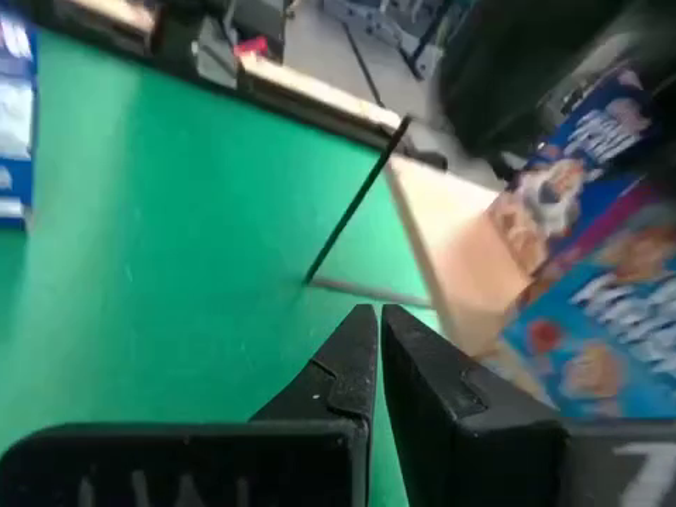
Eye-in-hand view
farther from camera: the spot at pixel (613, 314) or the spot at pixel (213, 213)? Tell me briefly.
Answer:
The more distant is the spot at pixel (213, 213).
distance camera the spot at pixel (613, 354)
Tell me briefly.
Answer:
18.2 cm.
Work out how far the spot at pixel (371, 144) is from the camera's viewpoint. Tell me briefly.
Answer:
I'd estimate 69.9 cm.
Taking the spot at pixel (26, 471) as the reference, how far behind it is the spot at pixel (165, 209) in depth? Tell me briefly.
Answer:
Close to 37.4 cm.
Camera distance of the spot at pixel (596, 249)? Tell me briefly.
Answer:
It's about 19.5 cm away.
